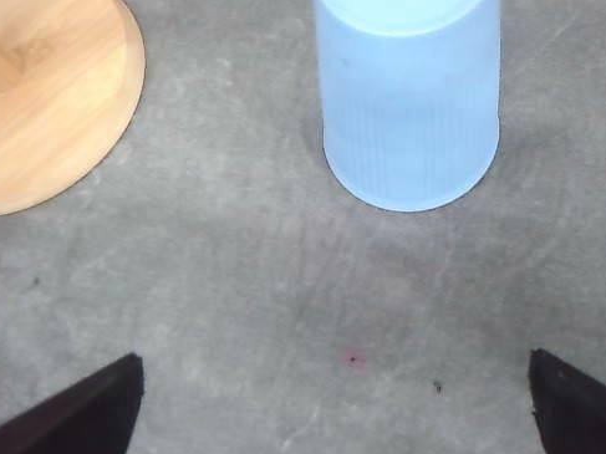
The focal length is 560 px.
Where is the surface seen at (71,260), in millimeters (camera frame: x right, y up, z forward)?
(-112, -16, 283)

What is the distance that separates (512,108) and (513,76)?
0.018m

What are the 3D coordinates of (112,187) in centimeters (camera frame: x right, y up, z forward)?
(-9.6, 2.0, 29.2)

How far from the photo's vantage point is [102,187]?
0.293 m

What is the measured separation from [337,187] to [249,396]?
0.104m

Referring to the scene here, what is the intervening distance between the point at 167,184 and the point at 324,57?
0.408 feet

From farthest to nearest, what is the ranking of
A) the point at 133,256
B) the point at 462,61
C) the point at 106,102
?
the point at 106,102
the point at 133,256
the point at 462,61

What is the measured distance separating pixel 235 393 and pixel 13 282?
0.414 ft

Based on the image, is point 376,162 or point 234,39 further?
point 234,39

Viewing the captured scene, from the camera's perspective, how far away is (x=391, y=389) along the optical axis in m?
0.235

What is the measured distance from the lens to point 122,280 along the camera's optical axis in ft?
0.899

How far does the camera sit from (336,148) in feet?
0.807

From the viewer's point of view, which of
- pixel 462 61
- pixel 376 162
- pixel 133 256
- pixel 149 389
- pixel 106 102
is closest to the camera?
pixel 462 61

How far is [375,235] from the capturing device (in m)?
0.259

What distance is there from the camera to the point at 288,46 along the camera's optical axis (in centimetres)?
30.2

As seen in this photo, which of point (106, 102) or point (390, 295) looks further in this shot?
point (106, 102)

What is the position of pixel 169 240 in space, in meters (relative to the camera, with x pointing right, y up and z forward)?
(-0.064, -0.007, 0.276)

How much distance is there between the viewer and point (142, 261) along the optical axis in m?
0.275

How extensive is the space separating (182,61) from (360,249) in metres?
0.145

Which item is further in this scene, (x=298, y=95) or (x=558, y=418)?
(x=298, y=95)

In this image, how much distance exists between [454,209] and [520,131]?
0.050 meters

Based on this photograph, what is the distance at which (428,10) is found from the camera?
6.49 inches

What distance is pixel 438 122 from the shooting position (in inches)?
7.92
